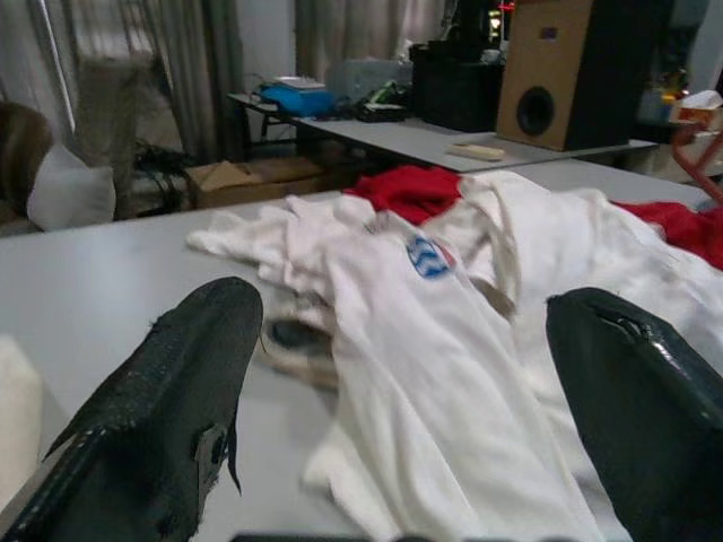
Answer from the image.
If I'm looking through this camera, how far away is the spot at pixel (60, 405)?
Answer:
30.6 cm
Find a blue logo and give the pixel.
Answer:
(428, 258)
